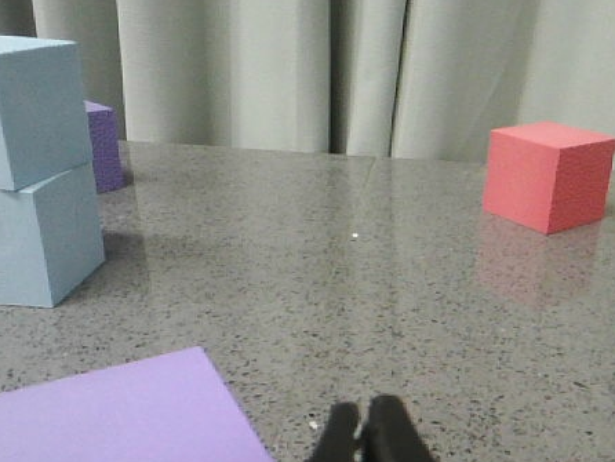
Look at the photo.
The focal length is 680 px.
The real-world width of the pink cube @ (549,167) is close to 8.3 cm.
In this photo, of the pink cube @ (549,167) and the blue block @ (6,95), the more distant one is the pink cube.
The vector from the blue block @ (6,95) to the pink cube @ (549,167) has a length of 31.4 cm.
